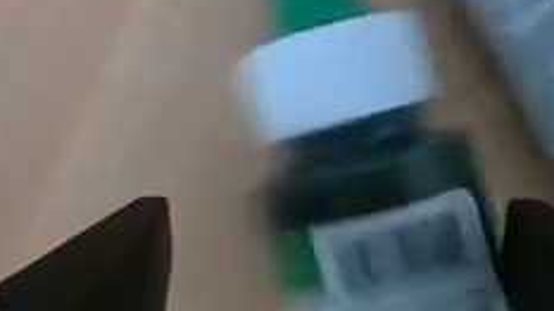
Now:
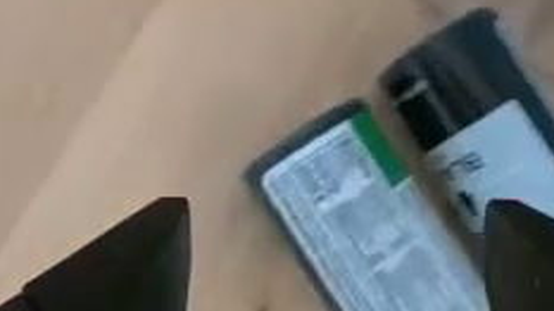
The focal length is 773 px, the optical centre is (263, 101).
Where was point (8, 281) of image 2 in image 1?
[155, 25]
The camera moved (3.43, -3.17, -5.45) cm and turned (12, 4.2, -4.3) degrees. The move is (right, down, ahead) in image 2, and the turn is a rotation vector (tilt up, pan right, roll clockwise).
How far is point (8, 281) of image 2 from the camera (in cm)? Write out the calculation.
Same point in image 1: (155, 25)
Lens distortion: small
Without the rotation = (155, 25) rotated by (-12, -4.2, 4.3) degrees = (96, 177)
Disparity in y = 177 - 281 = -104 px
Pixels from centre = 177 - 101 = 76 px
Depth = (focal length * move down - pixels from centre * move ahead) / disparity = (773 * (-3.17) - 76 * (-5.45)) / (-104) = (-2450.41 - (-414.2)) / (-104) = -2036.21 / (-104) = 19.6 cm
